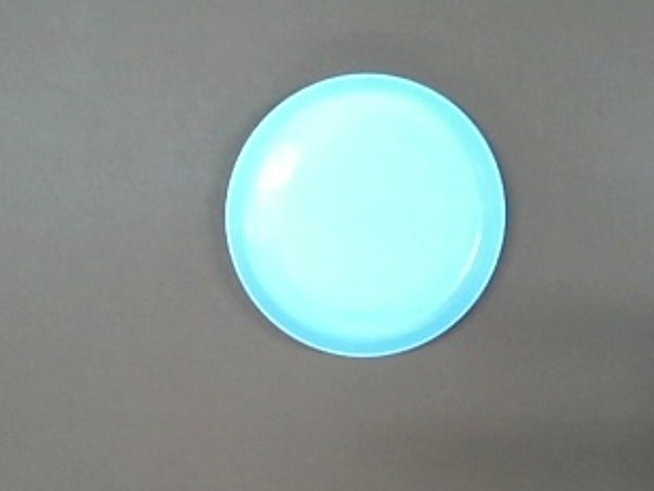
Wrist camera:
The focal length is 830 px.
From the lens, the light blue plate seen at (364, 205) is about 55 centimetres away.
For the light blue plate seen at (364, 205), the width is 19 centimetres.
